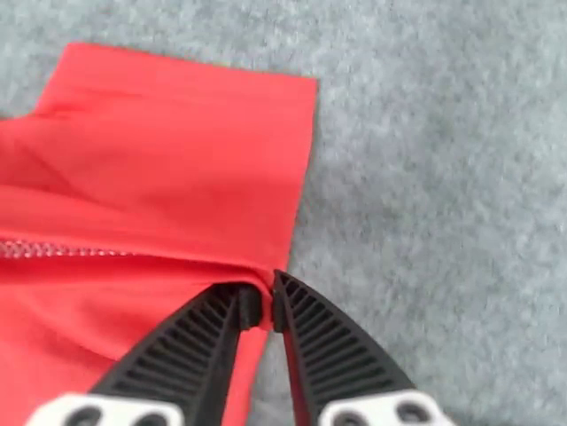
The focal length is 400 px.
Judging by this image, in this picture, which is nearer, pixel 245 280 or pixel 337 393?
pixel 337 393

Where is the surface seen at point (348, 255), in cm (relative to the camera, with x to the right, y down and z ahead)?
(2.9, 2.1, 20.4)

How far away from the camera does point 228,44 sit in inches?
7.30

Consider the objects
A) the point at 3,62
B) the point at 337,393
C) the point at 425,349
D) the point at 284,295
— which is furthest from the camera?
the point at 425,349

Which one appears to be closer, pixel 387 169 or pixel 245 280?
pixel 245 280

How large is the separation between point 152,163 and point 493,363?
0.211 m

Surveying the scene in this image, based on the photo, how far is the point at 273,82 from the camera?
0.611 ft

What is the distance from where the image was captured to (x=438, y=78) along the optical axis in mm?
208

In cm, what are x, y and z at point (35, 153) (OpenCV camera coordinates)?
(-10.4, -2.5, 16.3)

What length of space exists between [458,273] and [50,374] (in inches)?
7.97

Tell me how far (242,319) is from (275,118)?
0.322 feet

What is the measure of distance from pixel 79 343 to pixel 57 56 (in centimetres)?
12.2

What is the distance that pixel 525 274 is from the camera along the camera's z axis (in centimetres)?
22.7

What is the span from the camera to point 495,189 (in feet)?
0.720

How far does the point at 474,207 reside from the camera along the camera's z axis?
0.714 feet

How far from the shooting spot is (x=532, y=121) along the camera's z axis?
22.2cm

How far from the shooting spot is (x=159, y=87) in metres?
0.173

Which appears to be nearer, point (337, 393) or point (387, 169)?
point (337, 393)

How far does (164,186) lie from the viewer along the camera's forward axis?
17.4 centimetres

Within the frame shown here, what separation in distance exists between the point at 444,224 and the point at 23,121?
0.203 m

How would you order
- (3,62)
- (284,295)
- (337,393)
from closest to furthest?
(337,393), (284,295), (3,62)

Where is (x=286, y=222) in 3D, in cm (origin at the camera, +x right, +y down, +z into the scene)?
(-0.2, 0.4, 18.7)

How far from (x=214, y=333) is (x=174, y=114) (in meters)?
0.107
